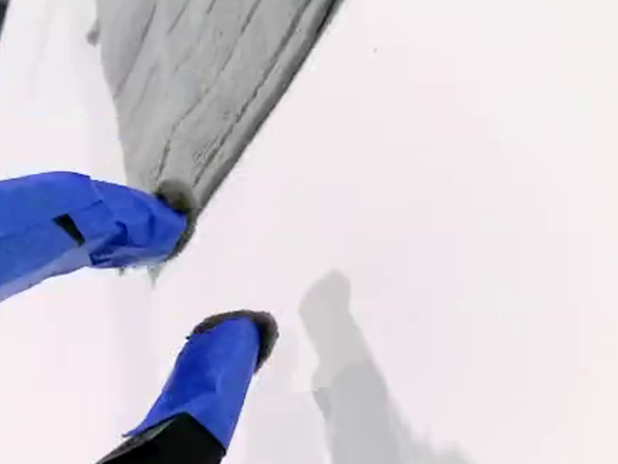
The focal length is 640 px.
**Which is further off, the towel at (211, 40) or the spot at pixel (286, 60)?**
That's the towel at (211, 40).

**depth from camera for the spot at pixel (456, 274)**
Roughly 0.112 m.

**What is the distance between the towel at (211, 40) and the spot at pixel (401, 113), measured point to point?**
Looks like 0.089 m.

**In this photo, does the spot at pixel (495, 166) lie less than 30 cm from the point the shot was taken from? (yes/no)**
Yes.

